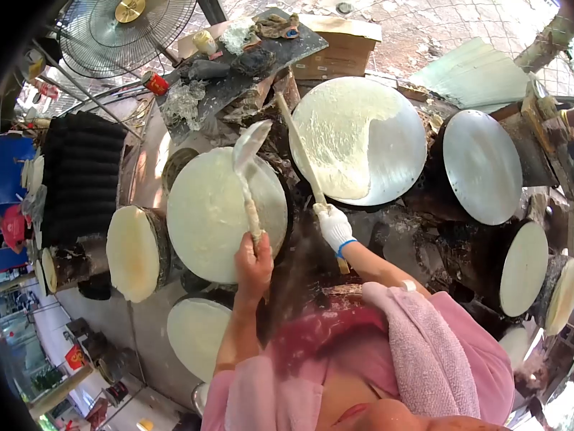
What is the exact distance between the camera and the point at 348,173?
1.770 feet

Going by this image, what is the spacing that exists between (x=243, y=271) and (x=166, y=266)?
1.814ft

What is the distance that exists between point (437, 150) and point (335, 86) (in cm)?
36.8

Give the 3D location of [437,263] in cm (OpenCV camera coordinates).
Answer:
(104.6, 32.3, 125.2)

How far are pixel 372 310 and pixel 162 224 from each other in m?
0.79

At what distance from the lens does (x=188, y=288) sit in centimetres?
81.3

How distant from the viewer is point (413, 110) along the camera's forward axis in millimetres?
525

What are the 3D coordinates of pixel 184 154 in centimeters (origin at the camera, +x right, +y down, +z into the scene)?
(-55.8, -32.9, 107.0)

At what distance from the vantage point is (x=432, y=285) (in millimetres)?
1187

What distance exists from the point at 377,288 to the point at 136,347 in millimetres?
2713

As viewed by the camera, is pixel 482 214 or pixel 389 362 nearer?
pixel 389 362

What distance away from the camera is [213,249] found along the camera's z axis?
0.59 m

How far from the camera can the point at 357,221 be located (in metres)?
1.31

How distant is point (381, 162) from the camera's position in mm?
538

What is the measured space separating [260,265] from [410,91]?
5.184 feet

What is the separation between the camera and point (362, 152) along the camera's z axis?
534 mm

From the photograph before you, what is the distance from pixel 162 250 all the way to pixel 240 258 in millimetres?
529

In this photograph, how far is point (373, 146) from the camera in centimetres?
53.6

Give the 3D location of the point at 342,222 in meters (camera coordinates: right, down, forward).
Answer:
(0.129, 0.016, 0.503)

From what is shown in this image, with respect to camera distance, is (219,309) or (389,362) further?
(219,309)
